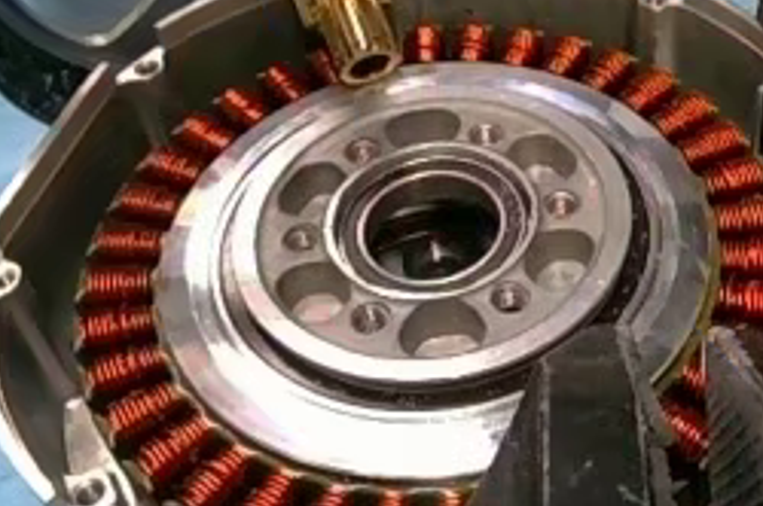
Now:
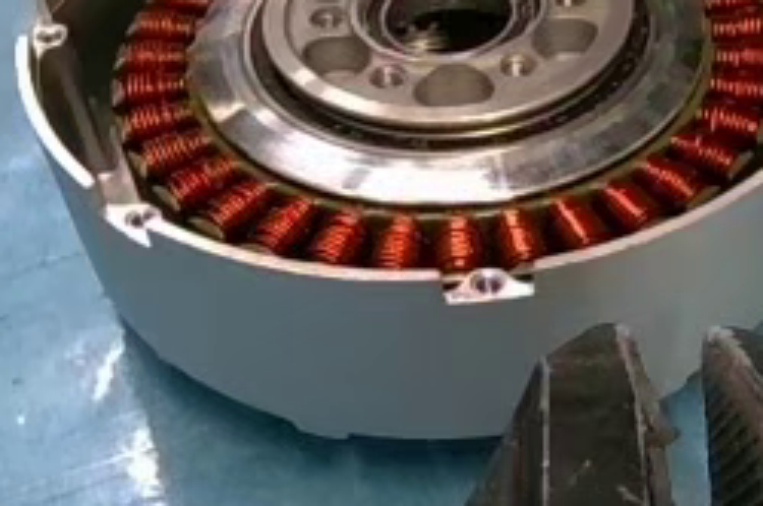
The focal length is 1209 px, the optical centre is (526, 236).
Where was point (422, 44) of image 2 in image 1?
[406, 259]
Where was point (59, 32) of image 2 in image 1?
[11, 271]
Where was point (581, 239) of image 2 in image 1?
out of view
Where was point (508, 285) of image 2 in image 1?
out of view
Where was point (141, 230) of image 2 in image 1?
out of view
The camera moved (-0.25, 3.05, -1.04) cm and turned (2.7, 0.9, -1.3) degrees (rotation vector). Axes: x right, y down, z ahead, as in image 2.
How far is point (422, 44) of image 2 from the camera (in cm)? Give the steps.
In image 1: (406, 259)
Lens distortion: small
With the camera's turn undone = (406, 259) rotated by (-2.7, -0.9, 1.3) degrees = (385, 313)
Disparity in y = 313 - 44 = 269 px
Pixels from centre = 313 - 236 = 77 px
Depth = (focal length × move down - pixels from centre × move ahead) / disparity = (1209 × 3.05 - 77 × (-1.04)) / 269 = (3687.45 - (-80.08)) / 269 = 3767.53 / 269 = 14.0 cm
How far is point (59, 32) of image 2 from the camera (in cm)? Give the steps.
In image 1: (11, 271)
Lens distortion: small
With the camera's turn undone = (11, 271) rotated by (-2.7, -0.9, 1.3) degrees = (-14, 317)
Disparity in y = 317 - 32 = 285 px
Pixels from centre = 317 - 236 = 81 px
Depth = (focal length × move down - pixels from centre × move ahead) / disparity = (1209 × 3.05 - 81 × (-1.04)) / 285 = (3687.45 - (-84.24)) / 285 = 3771.69 / 285 = 13.2 cm
